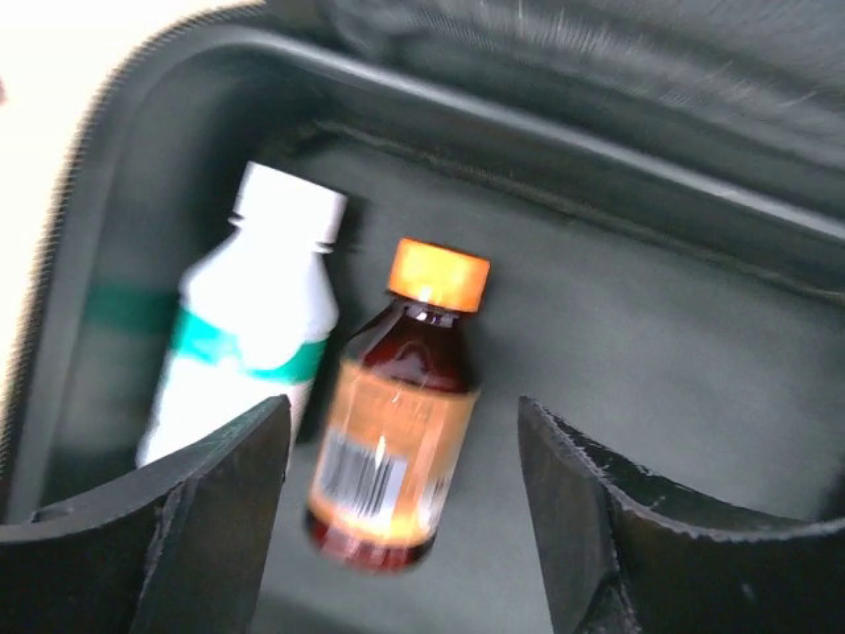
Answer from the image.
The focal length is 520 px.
If you measured the brown bottle at (405, 395) with a tape, what would you get along its longest side? (in m) Just the number.
=> 0.098
How far should the jaws open to grab the brown bottle at (405, 395)? (in m) Just the number.
=> 0.041
Please report the distance between the lens and the brown bottle at (405, 395). (in m) Just the number.
=> 0.146
